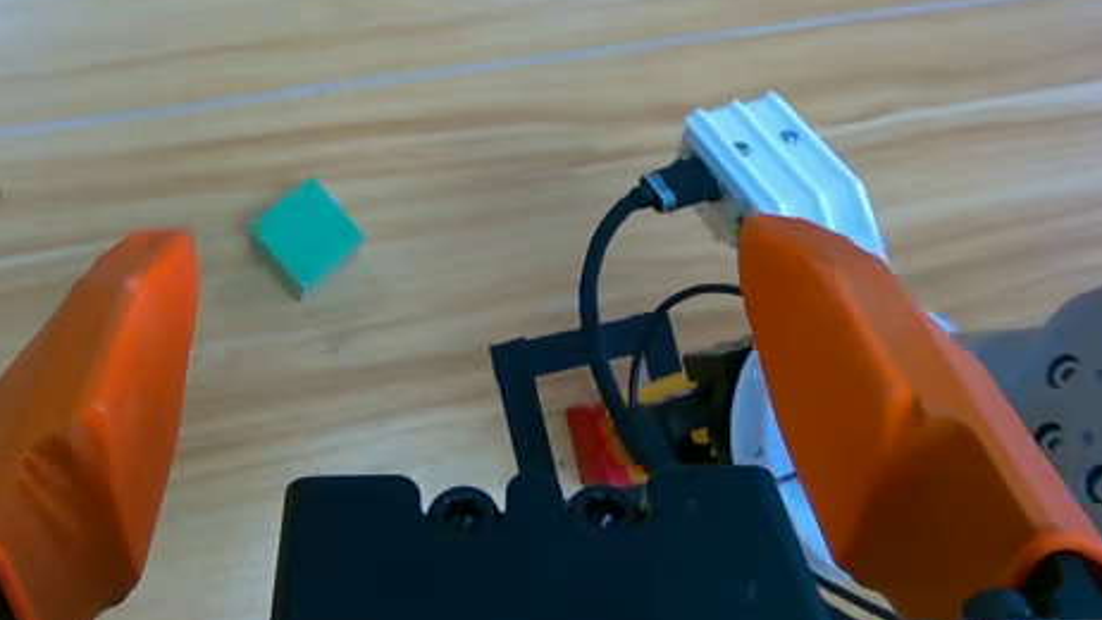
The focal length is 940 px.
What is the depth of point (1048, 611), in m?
0.08
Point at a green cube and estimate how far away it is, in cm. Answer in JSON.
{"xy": [306, 234], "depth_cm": 45.2}
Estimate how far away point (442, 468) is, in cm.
47.1
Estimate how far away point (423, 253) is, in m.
0.50
